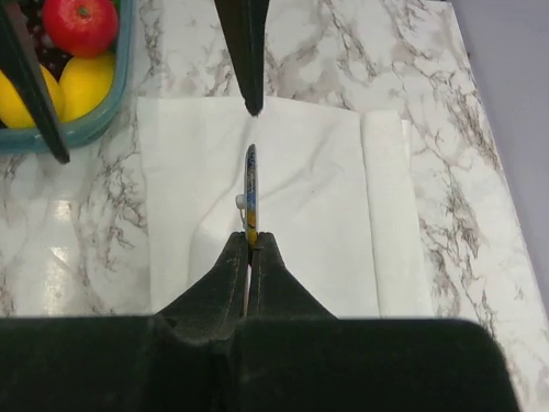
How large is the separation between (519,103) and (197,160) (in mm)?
436

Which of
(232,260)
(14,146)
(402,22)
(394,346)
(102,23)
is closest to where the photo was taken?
(394,346)

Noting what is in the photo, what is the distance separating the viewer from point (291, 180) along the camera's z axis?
0.532 metres

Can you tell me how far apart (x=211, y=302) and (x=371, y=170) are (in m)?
0.490

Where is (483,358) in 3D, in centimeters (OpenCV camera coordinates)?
(1.6, 1.2, 3.3)

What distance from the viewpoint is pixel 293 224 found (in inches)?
20.21

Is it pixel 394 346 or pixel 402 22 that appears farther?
pixel 402 22

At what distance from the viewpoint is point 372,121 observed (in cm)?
57.3

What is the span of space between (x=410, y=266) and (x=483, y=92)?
0.313 m

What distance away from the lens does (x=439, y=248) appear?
0.537 m

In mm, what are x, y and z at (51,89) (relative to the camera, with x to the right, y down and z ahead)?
(-231, -120, 436)

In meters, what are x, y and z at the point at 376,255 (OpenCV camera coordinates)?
(0.121, 0.059, 0.517)

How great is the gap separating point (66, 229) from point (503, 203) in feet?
1.796

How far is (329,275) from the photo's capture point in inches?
19.72

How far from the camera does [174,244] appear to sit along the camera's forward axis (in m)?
0.484

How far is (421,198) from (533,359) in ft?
0.739

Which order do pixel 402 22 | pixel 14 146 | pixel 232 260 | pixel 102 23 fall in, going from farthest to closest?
pixel 402 22, pixel 102 23, pixel 14 146, pixel 232 260

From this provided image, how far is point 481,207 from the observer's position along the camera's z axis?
0.570 metres

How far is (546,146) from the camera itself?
0.532 m

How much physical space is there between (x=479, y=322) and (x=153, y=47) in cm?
54.4

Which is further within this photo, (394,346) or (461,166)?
(461,166)

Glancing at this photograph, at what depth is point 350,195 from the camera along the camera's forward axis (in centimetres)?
54.0
